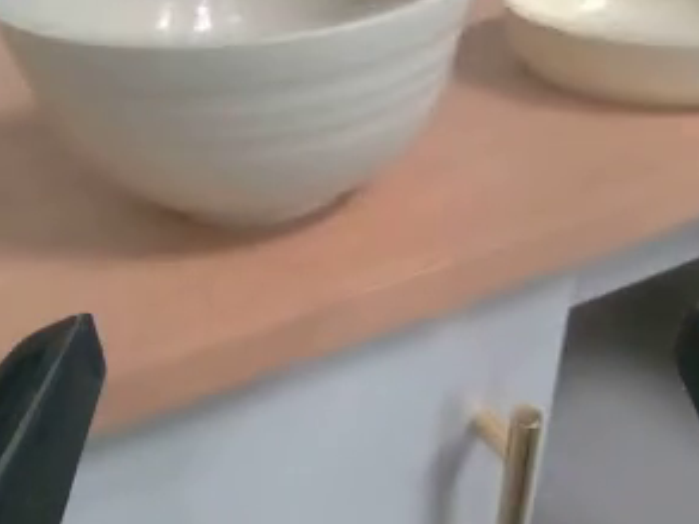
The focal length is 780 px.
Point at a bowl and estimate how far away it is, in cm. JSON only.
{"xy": [245, 72], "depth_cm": 18.4}
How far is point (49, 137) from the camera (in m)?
0.316
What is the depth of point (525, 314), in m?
0.271
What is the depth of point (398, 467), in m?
0.291
